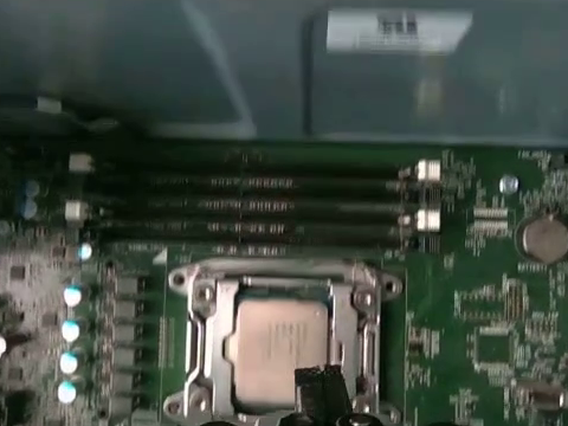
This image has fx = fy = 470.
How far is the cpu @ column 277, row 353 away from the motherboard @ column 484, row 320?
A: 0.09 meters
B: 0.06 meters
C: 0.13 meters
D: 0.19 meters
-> A
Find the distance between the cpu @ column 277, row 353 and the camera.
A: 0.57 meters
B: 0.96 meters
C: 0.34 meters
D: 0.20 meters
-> D
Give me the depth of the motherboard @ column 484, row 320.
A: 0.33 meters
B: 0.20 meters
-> B
